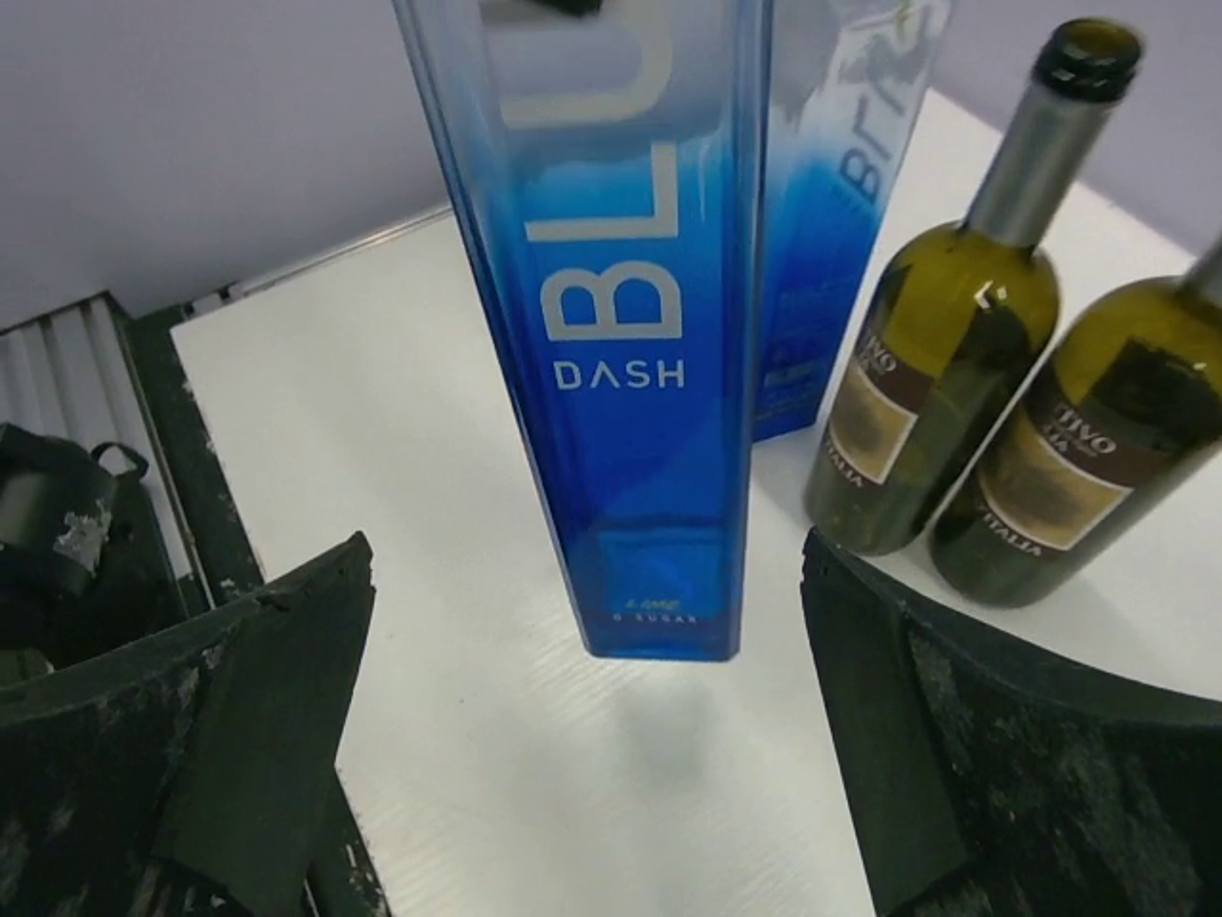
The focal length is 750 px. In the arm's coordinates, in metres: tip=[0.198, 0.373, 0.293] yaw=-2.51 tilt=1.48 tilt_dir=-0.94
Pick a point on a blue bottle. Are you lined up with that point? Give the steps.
Blue bottle: at (596, 125)
Where the gripper would land if lowered vertically: (615, 819)
Offset right in the image ≈ 0.005 m, after correcting for the viewing angle (in raw pixels, the point is left of the landing spot)
Offset up in the image ≈ 0.046 m
Image right, in the arm's axes = (cos(yaw), sin(yaw)) = (cos(-2.51), sin(-2.51)) = (-0.807, -0.590)
Image up, in the arm's axes = (-sin(yaw), cos(yaw)) = (0.590, -0.807)
Move = offset right × image right + offset up × image up = 0.005 × (-0.807, -0.590) + 0.046 × (0.590, -0.807) = (0.023, -0.040) m
New position = tip + move = (0.198, 0.373) + (0.023, -0.040) = (0.221, 0.333) m
Length of the move = √(0.023² + (-0.040)²) = 0.046 m
Lined up (within 0.02 m)? 0.046 ≥ 0.02, so no
